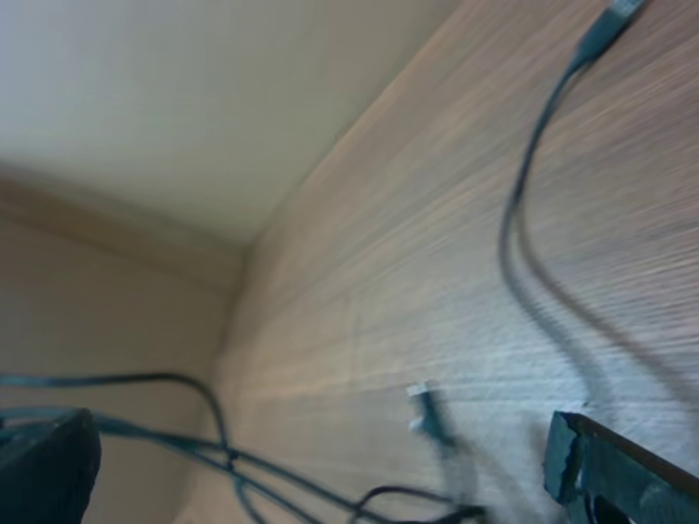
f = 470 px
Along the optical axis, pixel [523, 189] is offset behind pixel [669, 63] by 6.6 cm.
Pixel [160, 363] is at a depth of 96.3 cm.
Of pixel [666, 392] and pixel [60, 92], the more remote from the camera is pixel [60, 92].
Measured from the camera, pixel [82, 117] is 75.6 cm away.
